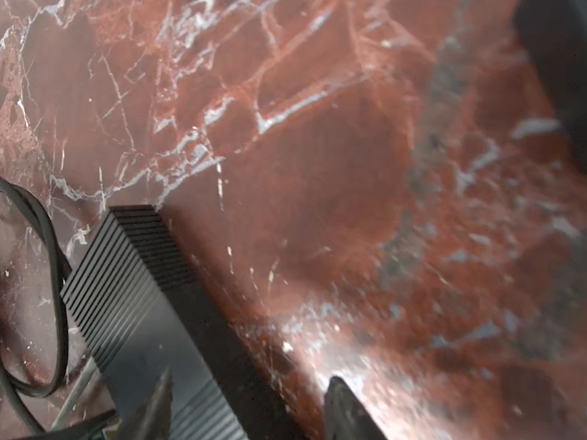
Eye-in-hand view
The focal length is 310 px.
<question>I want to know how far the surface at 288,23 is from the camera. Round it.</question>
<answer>13 centimeters</answer>
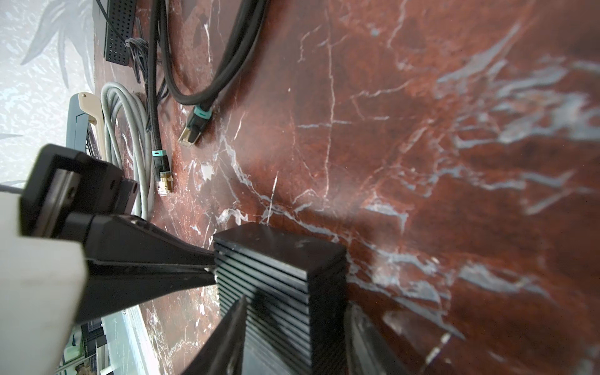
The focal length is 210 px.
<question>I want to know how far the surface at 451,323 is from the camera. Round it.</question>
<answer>7 centimeters</answer>
